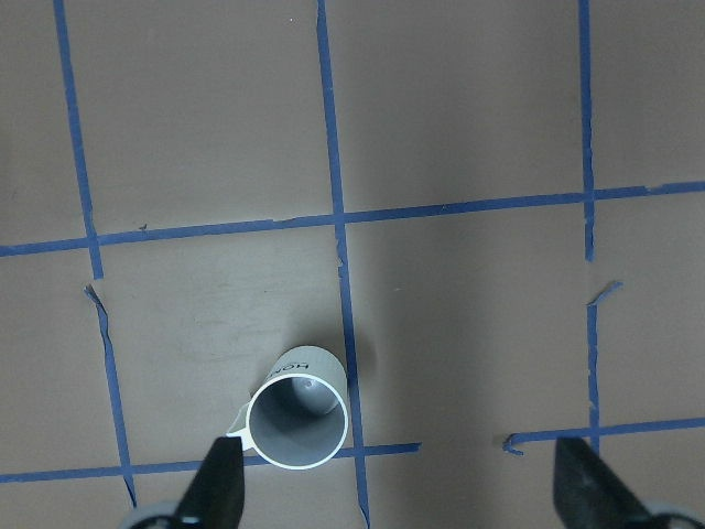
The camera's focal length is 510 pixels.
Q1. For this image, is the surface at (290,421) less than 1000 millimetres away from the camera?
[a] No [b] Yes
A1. b

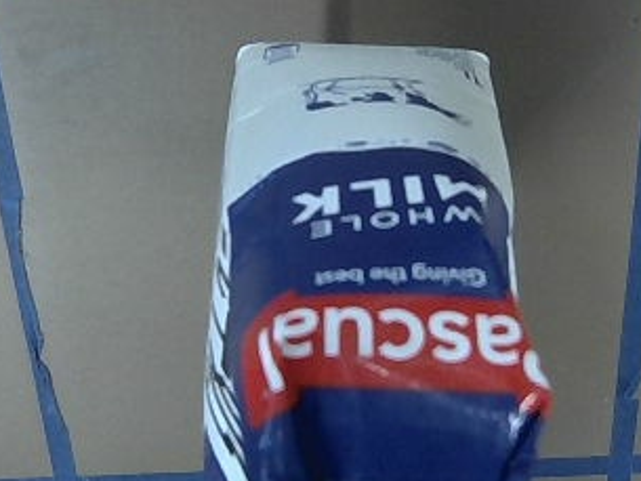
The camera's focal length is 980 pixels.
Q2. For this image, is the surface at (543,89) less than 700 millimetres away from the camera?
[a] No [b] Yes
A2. b

